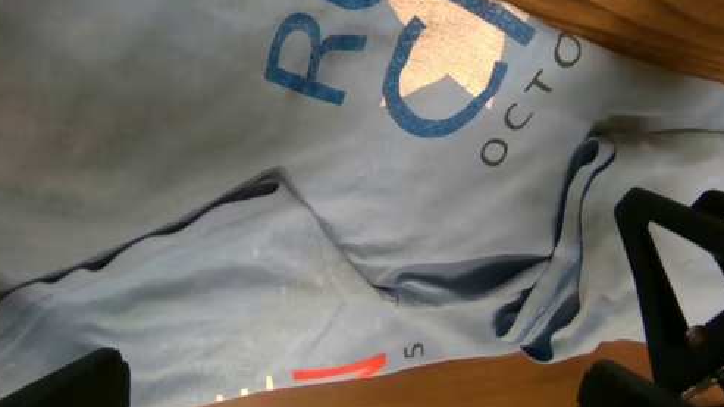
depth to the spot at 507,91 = 21 cm
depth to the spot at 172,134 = 18 cm
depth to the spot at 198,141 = 18 cm
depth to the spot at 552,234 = 27 cm
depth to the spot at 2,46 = 15 cm
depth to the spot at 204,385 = 26 cm
